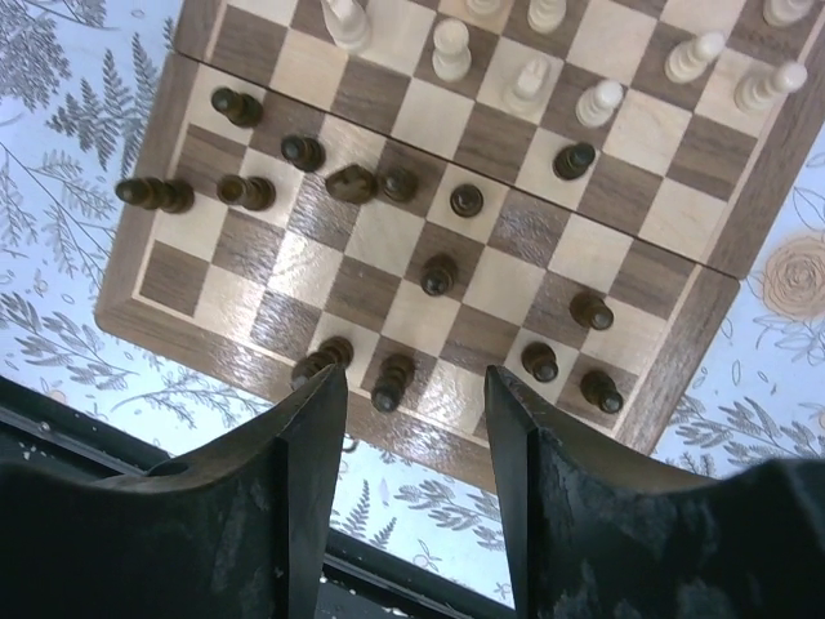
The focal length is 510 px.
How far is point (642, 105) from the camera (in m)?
0.222
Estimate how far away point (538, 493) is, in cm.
8.5
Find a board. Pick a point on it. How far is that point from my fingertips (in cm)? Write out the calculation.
Where the fingertips would meet: at (411, 380), depth ≈ 14.9 cm
Board: at (233, 290), depth ≈ 25.2 cm
Ahead = object depth - fingertip depth = 25.2 - 14.9 = 10.3 cm
Right of the fingertips ≈ -9.0 cm
Down from the fingertips ≈ -3.1 cm
Straight-line distance = sqrt(ahead^2 + right^2 + down^2) = sqrt(10.3^2 + (-9.0)^2 + (-3.1)^2) = 14.0 cm
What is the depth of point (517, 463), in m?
0.101
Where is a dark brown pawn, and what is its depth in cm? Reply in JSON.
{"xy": [173, 196], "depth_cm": 23.1}
